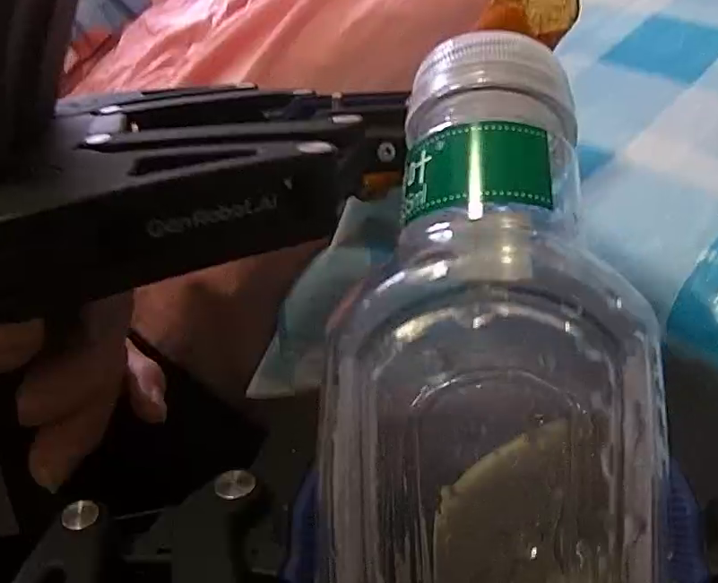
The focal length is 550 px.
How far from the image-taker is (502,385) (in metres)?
0.078

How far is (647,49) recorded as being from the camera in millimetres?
220

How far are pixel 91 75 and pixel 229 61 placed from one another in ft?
2.947

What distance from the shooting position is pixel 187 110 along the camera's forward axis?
161 mm

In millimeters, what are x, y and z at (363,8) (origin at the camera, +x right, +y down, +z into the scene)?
(-4, -173, 311)

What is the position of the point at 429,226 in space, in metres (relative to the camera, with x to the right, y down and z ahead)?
(0.013, -0.012, 0.098)

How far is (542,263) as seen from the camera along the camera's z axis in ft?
0.281

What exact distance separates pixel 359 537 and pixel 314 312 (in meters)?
0.260

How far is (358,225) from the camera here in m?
0.316

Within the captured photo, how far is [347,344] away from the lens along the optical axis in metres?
0.093

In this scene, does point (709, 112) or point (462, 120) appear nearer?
point (462, 120)

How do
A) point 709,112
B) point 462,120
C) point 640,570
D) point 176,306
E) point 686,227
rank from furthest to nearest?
point 176,306, point 709,112, point 686,227, point 462,120, point 640,570

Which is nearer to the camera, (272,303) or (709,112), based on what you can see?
(709,112)

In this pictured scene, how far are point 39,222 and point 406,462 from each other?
2.68 inches

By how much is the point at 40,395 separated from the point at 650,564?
0.496 feet

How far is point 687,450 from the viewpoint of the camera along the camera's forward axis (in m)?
0.078

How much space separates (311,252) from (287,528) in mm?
259

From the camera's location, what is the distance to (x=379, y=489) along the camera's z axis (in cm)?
7.8

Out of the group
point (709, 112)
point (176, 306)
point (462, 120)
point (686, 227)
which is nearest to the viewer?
point (462, 120)

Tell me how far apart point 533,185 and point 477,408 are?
0.151ft

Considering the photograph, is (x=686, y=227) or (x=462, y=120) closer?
(x=462, y=120)

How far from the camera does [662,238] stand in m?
0.155

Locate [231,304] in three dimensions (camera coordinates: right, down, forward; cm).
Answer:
(-8.1, 0.9, 34.3)
